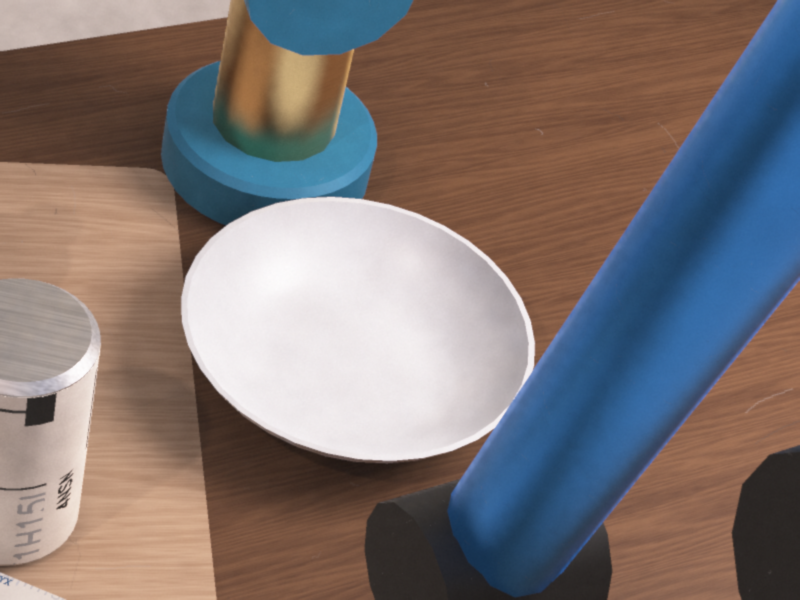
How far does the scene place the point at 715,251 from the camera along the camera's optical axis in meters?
0.57

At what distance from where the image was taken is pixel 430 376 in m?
1.04

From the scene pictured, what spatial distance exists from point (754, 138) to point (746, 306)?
0.213 ft

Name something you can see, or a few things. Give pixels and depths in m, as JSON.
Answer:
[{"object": "bowl", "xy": [357, 329], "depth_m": 1.051}]

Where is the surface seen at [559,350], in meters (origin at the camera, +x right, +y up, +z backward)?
(0.050, -0.016, -0.648)

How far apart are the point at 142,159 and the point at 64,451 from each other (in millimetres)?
282

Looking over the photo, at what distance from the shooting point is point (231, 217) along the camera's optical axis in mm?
1080

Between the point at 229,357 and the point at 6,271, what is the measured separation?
0.12m

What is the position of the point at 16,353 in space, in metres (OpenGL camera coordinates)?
(-0.156, -0.022, -0.838)

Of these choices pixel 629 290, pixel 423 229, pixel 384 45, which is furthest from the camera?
pixel 384 45

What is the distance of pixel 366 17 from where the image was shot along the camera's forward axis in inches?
39.54

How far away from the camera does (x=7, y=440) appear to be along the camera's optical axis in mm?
847

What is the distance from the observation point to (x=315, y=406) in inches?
39.71

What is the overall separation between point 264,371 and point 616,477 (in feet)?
1.24

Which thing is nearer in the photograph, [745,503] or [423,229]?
[745,503]

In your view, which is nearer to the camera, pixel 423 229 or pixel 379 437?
pixel 379 437

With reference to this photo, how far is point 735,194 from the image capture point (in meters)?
0.55

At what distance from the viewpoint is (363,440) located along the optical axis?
99.8cm
